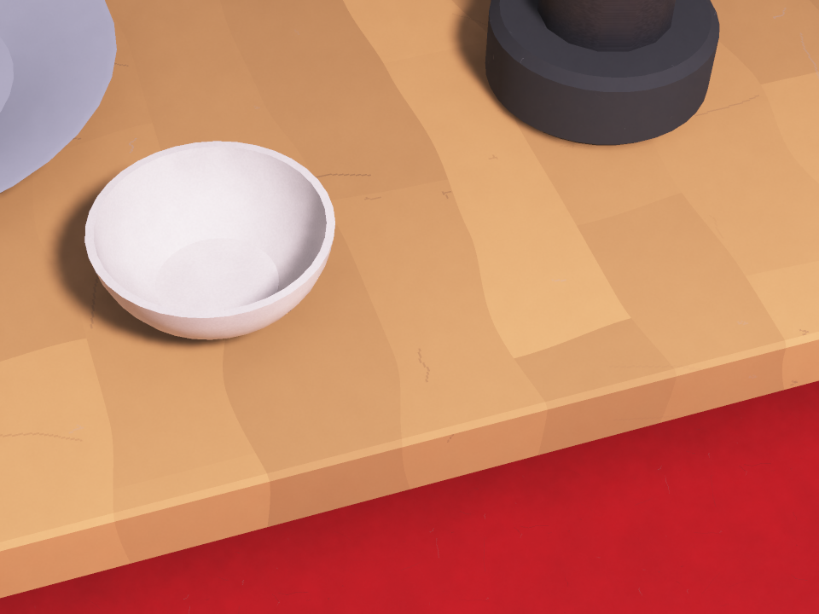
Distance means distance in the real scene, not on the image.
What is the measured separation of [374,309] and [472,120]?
0.363ft

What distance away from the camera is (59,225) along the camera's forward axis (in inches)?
22.08

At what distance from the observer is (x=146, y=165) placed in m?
0.536

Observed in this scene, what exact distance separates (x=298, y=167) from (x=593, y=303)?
11.8 centimetres

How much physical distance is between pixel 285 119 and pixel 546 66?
4.27 inches

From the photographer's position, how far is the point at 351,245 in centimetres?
55.7

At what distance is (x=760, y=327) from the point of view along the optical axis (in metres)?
0.534

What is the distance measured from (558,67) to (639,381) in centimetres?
13.4

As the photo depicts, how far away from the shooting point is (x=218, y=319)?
0.489m

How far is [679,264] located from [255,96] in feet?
0.618

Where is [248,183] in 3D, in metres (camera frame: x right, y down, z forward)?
(-0.060, -0.046, 0.549)

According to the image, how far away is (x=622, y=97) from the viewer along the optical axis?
57.3cm

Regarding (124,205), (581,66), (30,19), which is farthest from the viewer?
(30,19)

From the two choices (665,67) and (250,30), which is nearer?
(665,67)

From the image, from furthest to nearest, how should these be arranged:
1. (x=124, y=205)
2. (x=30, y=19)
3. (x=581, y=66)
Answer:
1. (x=30, y=19)
2. (x=581, y=66)
3. (x=124, y=205)

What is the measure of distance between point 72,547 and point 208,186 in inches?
5.74

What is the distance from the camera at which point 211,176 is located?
1.800 feet

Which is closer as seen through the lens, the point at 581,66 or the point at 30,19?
the point at 581,66

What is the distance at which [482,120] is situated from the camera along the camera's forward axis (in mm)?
605

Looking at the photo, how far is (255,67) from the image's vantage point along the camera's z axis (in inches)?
24.61

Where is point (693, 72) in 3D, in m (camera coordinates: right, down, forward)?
(0.111, -0.092, 0.580)

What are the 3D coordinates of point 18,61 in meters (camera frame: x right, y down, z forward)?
(-0.163, -0.102, 0.617)
